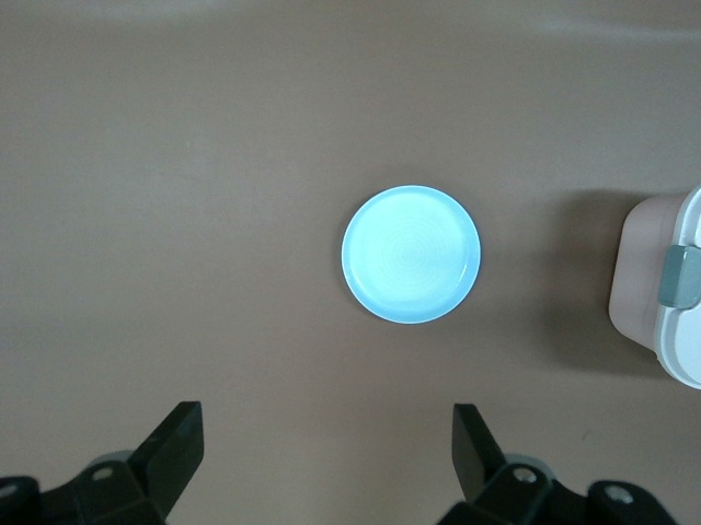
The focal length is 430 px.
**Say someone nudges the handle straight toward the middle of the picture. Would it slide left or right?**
left

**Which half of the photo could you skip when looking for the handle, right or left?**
left

